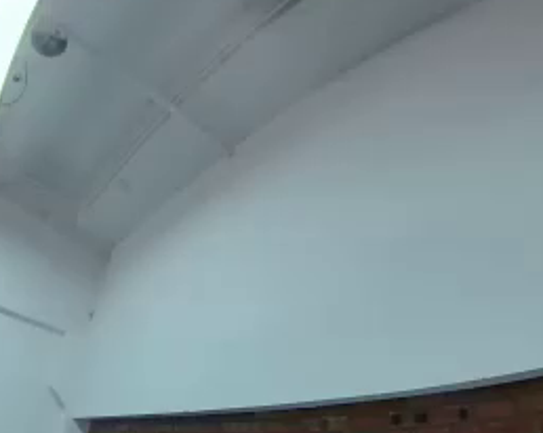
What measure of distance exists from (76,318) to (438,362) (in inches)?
115.84

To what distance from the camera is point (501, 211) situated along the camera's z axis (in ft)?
3.098

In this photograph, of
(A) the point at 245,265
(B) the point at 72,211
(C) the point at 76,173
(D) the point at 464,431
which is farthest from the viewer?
(B) the point at 72,211

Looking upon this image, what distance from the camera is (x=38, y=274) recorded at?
8.109ft

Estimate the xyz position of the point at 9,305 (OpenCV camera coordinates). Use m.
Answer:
(-2.224, 0.593, 2.109)

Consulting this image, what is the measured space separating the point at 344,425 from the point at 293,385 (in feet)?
0.757

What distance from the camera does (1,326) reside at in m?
1.967

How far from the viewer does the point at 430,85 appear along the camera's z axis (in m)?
1.504

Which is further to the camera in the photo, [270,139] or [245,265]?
[270,139]

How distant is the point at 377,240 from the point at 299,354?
504 millimetres

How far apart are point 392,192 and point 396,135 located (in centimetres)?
32.4

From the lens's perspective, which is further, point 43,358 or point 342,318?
point 43,358

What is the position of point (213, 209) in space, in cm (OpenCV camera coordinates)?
(-38.1, -5.8, 216.3)

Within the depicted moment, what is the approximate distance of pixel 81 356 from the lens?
93.55 inches

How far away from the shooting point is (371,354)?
92.0 cm

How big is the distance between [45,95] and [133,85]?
0.692 m

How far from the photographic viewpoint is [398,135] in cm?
143.9

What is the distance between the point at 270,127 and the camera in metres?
2.299

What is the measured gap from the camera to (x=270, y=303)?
1326 millimetres

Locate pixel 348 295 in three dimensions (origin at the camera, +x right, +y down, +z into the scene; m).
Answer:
(0.277, 0.266, 1.109)

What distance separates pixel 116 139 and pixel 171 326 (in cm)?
158.9

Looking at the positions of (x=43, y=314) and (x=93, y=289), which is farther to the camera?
(x=93, y=289)

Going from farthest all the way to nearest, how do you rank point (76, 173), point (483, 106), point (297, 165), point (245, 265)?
point (76, 173)
point (297, 165)
point (245, 265)
point (483, 106)
